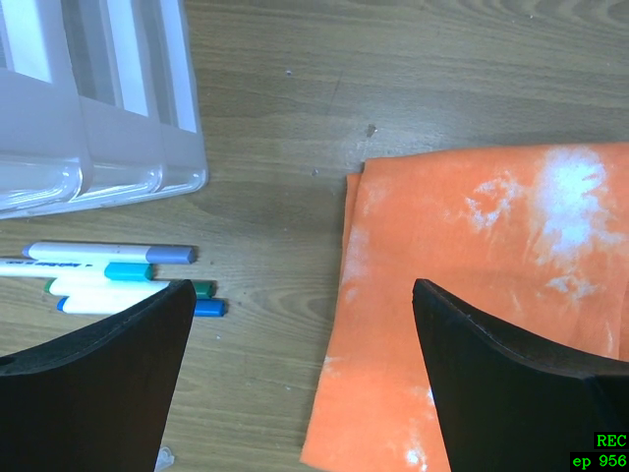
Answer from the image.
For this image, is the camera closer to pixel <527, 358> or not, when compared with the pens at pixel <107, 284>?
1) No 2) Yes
2
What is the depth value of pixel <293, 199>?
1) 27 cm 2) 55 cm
1
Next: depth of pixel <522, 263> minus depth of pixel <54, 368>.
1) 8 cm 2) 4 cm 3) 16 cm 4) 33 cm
3
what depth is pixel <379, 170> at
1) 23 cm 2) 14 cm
1
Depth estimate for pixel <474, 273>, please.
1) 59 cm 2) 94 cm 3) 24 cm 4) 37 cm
3
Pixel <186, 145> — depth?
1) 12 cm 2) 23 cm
2
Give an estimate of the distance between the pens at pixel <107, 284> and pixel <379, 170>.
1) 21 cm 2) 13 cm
1
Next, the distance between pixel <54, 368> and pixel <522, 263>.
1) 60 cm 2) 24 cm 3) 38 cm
2
